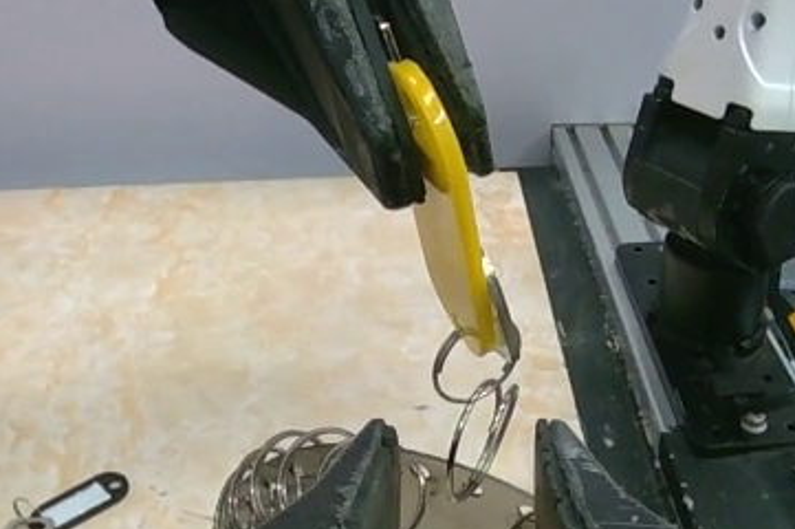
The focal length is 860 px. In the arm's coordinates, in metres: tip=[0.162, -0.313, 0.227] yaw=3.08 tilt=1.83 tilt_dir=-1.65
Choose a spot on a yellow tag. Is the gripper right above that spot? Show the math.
Yellow tag: pixel (448, 232)
Spot straight below the gripper: (468, 442)
Gap right in the picture ~ -0.001 m
Gap up in the picture ~ -0.007 m (measured in the arm's xy plane; from this camera angle, the point appears above the landing spot)
Picture right, in the arm's axes = (cos(yaw), sin(yaw)) = (cos(3.08), sin(3.08)) = (-0.998, 0.062)
Picture up, in the arm's axes = (-sin(yaw), cos(yaw)) = (-0.062, -0.998)
Move = gap right * picture right + gap up * picture up = -0.001 * (-0.998, 0.062) + (-0.007) * (-0.062, -0.998) = (0.001, 0.007) m
Goal = tip + move = (0.162, -0.313) + (0.001, 0.007) = (0.163, -0.306) m
Length of the move = sqrt(0.001**2 + 0.007**2) = 0.007 m
Lined up (within 0.02 m)? 0.007 < 0.02, so yes
